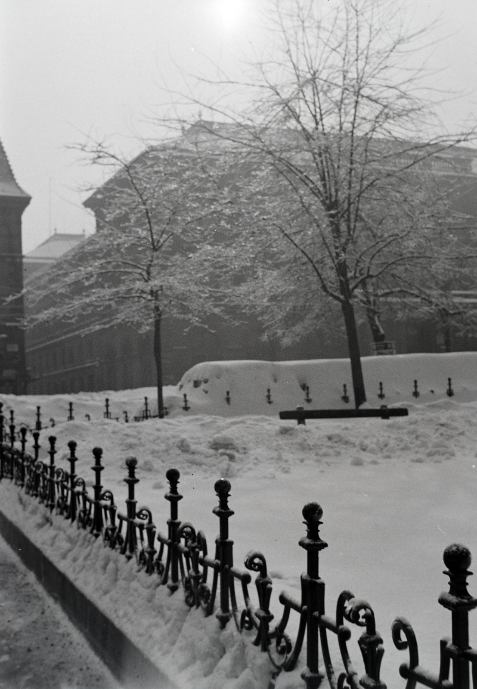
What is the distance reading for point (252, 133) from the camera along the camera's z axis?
18.0m

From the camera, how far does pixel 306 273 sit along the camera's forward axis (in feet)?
66.0

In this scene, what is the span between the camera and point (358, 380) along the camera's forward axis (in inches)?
731

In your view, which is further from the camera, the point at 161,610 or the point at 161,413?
the point at 161,413

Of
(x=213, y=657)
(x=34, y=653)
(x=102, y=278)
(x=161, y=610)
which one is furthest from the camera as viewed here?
(x=102, y=278)

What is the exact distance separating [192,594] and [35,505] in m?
4.09

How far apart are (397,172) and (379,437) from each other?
32.8ft

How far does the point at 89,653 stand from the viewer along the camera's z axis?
4.64 metres

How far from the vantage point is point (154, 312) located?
66.5ft

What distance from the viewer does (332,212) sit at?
698 inches

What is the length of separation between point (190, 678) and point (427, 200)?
735 inches

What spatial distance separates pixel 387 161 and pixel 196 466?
1226 centimetres

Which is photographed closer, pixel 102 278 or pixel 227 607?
pixel 227 607

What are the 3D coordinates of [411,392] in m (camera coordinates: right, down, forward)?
(5.04, 1.38, 20.53)

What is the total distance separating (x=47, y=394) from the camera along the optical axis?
63.2 metres

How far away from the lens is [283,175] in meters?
18.1

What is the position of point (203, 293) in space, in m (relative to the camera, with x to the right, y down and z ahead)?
(-1.09, -1.58, 21.98)

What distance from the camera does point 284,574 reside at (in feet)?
15.0

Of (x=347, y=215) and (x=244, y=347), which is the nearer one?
(x=347, y=215)

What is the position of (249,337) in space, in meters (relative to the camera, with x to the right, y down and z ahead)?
(0.61, -0.39, 40.75)

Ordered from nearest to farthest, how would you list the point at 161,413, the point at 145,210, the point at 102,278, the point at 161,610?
the point at 161,610 < the point at 161,413 < the point at 145,210 < the point at 102,278

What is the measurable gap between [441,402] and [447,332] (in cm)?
2189

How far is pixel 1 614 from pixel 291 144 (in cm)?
1535
